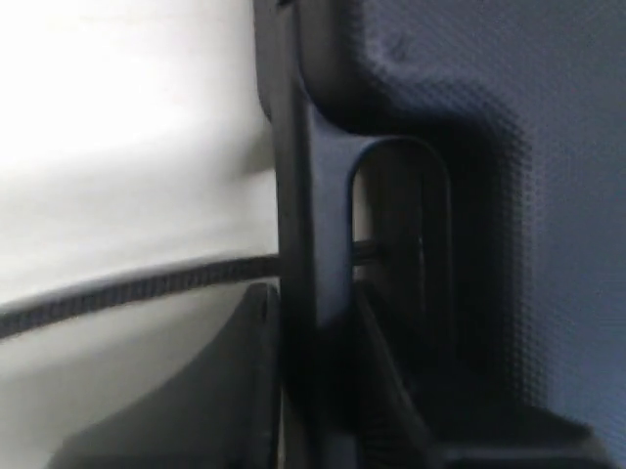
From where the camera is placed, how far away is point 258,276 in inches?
6.16

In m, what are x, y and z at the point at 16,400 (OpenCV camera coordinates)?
(-0.082, 0.052, 0.134)

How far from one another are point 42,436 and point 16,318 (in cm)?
3.5

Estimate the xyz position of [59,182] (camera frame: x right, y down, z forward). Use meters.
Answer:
(-0.071, -0.009, 0.138)

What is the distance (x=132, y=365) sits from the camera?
0.477 feet

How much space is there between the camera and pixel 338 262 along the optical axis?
103 mm

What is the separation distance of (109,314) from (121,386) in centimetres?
2.2

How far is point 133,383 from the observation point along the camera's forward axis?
0.145 m

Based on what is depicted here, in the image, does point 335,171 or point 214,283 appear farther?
point 214,283

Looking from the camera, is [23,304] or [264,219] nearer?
[23,304]

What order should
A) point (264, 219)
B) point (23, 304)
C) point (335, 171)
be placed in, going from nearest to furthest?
point (335, 171), point (23, 304), point (264, 219)

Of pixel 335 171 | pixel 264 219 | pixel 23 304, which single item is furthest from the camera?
pixel 264 219

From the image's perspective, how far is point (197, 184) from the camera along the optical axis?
0.151 meters

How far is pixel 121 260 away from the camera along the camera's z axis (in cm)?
14.3

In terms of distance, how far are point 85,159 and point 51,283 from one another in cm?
3.6

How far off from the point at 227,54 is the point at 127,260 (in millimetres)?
71

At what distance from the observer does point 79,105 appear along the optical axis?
0.139 meters

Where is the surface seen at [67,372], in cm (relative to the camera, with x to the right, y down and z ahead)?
(-7.0, 4.6, 13.9)

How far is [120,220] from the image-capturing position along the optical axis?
0.143 m

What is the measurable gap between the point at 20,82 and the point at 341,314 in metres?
0.109

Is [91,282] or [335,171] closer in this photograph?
[335,171]

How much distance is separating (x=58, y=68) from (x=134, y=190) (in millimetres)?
39

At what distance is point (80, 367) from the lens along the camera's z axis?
0.140 metres
